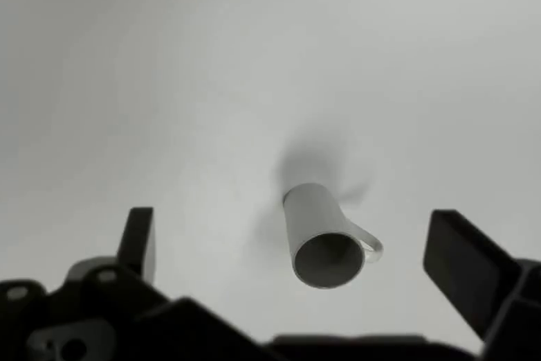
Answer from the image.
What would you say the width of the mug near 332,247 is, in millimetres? Just about 86 mm.
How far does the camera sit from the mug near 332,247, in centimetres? Depth: 65.2 cm.
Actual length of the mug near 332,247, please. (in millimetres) Around 128 mm, longest side.
